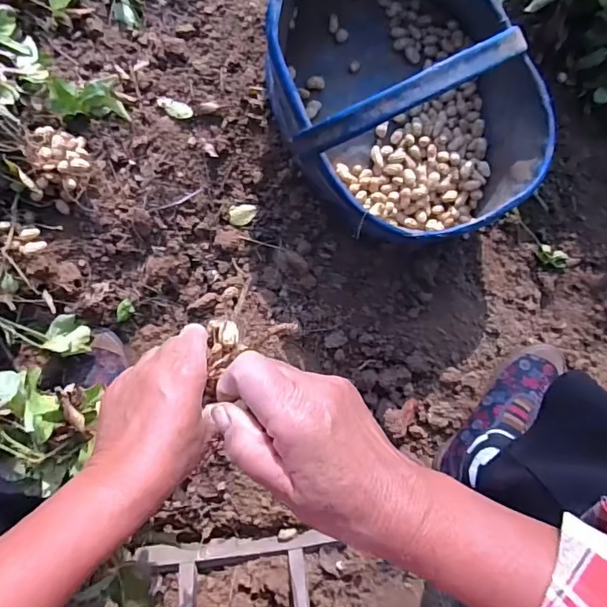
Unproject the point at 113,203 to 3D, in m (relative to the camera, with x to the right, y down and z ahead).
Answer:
(-0.244, -0.129, 0.614)

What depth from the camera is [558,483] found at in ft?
1.460

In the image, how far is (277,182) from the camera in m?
0.664

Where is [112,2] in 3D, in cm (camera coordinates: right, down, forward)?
(-27.0, -42.4, 65.6)

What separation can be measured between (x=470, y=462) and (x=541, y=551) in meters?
0.409

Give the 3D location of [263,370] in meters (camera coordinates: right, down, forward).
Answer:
(-0.021, 0.035, 0.260)

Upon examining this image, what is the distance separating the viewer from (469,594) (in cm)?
25.0

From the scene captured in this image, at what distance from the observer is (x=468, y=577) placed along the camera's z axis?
248 mm

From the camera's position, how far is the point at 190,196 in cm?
63.9

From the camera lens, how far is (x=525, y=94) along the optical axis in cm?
58.9

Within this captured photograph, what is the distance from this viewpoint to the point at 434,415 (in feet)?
2.300

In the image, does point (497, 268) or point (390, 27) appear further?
point (497, 268)

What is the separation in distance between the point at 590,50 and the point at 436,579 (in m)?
0.730

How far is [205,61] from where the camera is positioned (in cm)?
64.7

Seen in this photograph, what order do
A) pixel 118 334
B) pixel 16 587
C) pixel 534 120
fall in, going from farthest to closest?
pixel 118 334 > pixel 534 120 > pixel 16 587

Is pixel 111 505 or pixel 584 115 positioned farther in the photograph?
pixel 584 115

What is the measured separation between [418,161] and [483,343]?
27.4cm

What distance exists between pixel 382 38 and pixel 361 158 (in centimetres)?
15.9

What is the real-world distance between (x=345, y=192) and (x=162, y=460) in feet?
1.166

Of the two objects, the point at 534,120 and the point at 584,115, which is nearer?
the point at 534,120

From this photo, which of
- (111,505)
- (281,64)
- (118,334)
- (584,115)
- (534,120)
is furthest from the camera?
(584,115)

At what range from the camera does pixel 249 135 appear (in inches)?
25.64
